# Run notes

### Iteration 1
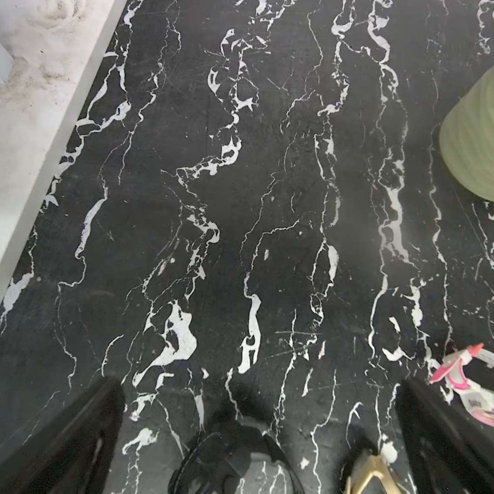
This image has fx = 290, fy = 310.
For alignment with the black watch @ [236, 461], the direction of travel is left.

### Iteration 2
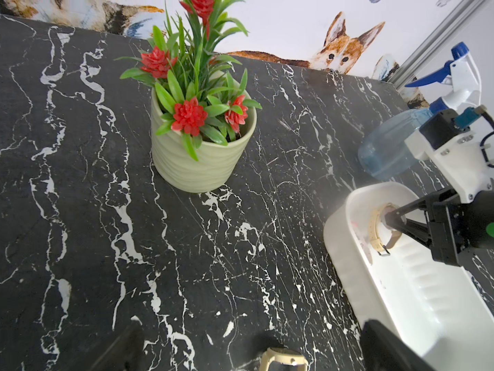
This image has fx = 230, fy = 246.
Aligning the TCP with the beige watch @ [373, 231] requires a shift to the right.
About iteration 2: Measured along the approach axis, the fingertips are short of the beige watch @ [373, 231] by 8.9 inches.
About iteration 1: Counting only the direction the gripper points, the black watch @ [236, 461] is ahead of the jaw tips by 0.9 inches.
